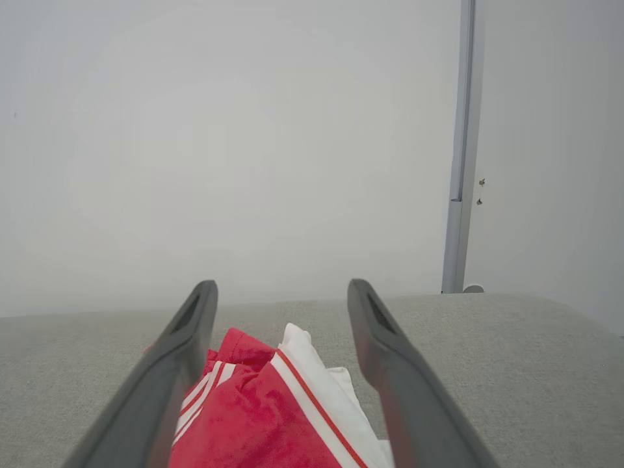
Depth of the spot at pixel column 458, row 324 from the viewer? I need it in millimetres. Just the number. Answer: 401
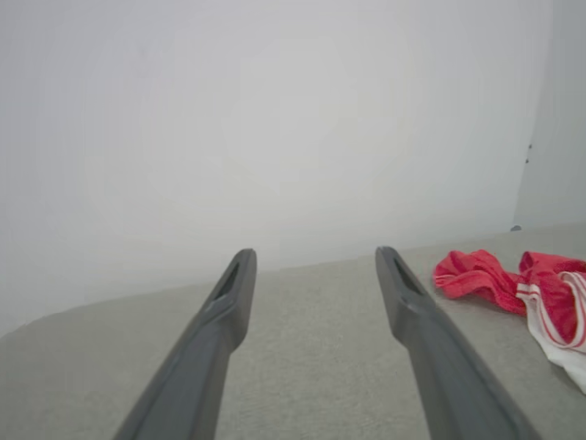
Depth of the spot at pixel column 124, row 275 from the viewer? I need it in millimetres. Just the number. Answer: 598
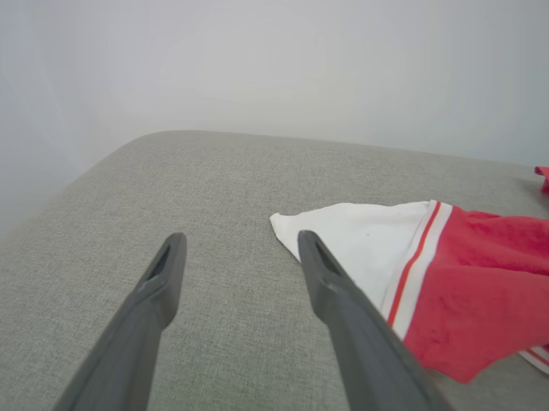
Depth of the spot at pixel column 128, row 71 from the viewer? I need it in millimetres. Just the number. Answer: 584
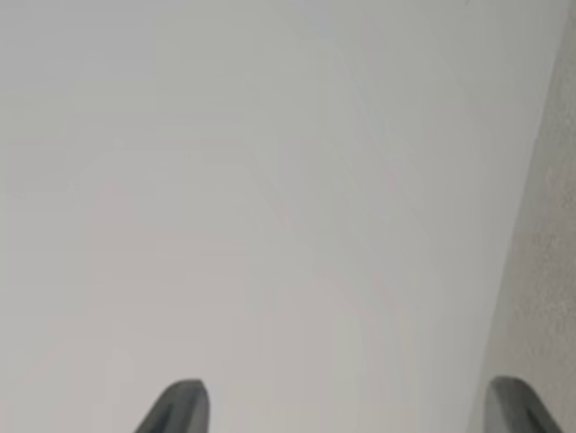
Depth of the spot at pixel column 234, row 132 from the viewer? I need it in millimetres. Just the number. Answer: 580
